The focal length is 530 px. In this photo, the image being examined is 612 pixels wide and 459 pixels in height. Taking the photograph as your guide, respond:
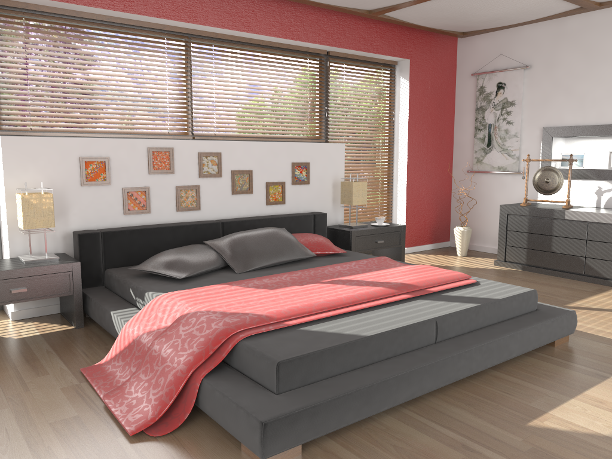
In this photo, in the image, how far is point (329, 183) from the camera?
5.03 m

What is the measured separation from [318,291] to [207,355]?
83cm

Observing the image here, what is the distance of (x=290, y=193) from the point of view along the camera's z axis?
4764 millimetres

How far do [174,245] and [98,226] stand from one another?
544 mm

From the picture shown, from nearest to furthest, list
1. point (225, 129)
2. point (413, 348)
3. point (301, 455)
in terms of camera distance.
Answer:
point (301, 455), point (413, 348), point (225, 129)

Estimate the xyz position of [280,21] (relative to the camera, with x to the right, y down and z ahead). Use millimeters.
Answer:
(-222, -1811, 4622)

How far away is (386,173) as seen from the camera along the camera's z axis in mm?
5903

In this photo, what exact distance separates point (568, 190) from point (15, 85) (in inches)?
183

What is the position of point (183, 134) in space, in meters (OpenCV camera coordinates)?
(-1.01, -0.78, 4.37)

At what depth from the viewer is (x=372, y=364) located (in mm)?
2283

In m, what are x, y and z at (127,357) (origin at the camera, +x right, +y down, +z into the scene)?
(-0.88, 0.63, 2.59)

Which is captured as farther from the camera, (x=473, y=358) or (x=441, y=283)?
(x=441, y=283)

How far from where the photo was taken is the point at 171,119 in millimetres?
4310

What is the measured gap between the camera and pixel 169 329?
2.47 m

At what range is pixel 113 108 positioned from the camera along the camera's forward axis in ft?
13.2

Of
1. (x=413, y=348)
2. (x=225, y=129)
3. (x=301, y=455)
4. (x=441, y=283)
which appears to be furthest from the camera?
(x=225, y=129)

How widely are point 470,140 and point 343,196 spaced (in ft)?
6.67

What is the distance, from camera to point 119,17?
3951 mm

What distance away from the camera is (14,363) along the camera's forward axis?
2778mm

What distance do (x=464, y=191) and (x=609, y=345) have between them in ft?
10.9

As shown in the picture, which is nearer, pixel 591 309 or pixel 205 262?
pixel 205 262

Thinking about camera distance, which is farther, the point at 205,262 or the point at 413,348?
the point at 205,262

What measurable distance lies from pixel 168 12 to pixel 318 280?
2.39 meters
